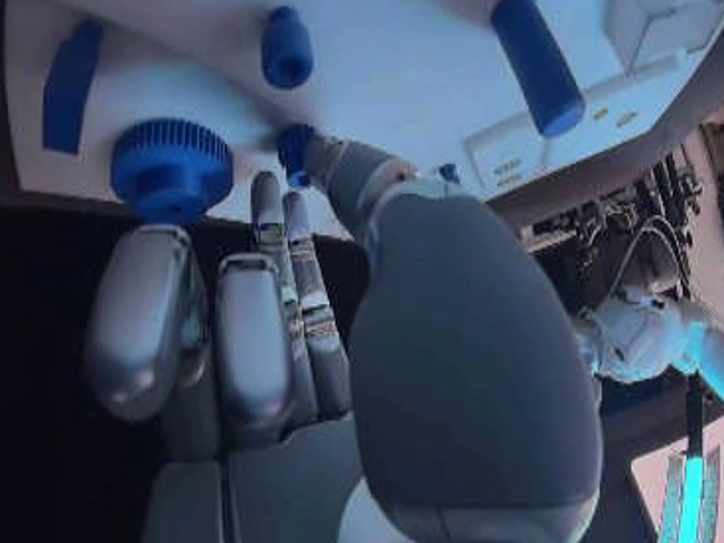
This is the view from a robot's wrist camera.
<question>A vertical line sweeps across the photo from left to right. Which does it reach last, the short blue peg or the longer blue cylinder at (537, 58)?</question>
<answer>the longer blue cylinder</answer>
<question>If the robot grabbed the blue gear when it meant to grab the longer blue cylinder at (537, 58), did it err to the right or left?</question>
<answer>left</answer>
<question>If I'm looking into the lens and want the blue gear moved next to the short blue peg, do I move it to my right or left?</question>
<answer>left</answer>
<question>If you set aside whichever of the blue gear and the short blue peg is farther from the camera, is the blue gear what remains?</question>
<answer>no</answer>
<question>Would a depth camera at this viewpoint give the blue gear a greater depth reading than the short blue peg?</question>
<answer>yes</answer>
